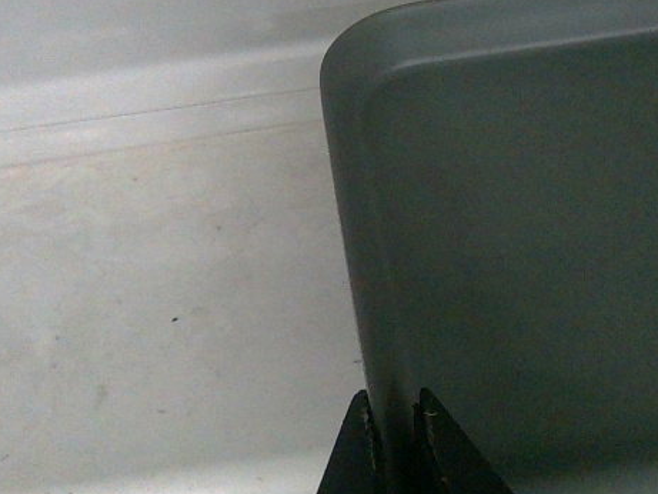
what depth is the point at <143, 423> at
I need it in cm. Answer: 22
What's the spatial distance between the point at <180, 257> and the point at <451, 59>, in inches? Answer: 7
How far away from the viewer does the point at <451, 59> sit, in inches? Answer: 7
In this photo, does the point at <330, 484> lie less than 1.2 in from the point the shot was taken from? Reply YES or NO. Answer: NO
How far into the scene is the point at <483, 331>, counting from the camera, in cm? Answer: 12
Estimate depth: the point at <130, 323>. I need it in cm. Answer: 26
